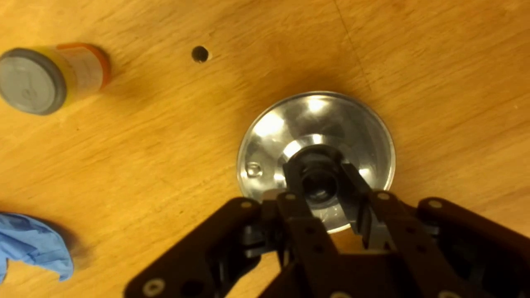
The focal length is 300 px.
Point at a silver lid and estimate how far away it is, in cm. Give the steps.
Pixel: (319, 117)
Endpoints: (239, 150), (390, 137)
Span in the image = sqrt((390 - 239)^2 + (150 - 137)^2) = 152 px
Physical span ≈ 8.8 cm
Depth = focal length * physical span / span in the image = 300 * 8.8 / 152 = 17.4 cm
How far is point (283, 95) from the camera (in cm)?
18.5
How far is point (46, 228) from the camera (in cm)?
21.3
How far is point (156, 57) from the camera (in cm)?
17.5
